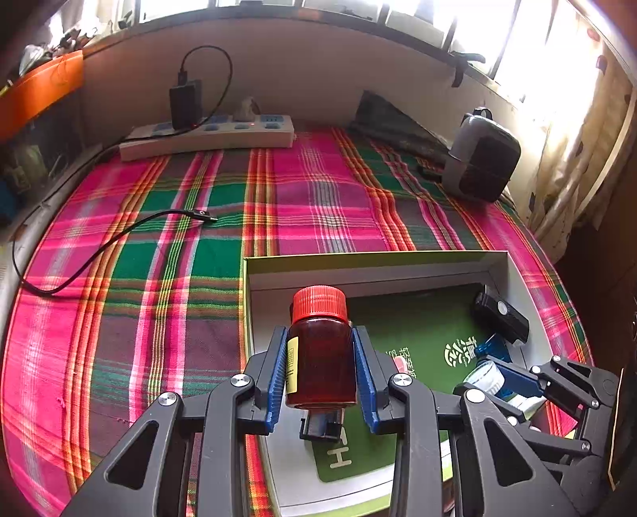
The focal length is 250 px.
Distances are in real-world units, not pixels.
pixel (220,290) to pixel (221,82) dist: 35.2 cm.
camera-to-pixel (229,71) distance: 27.4 cm.
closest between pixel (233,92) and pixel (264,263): Pixel (264,263).
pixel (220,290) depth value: 16.0 cm.
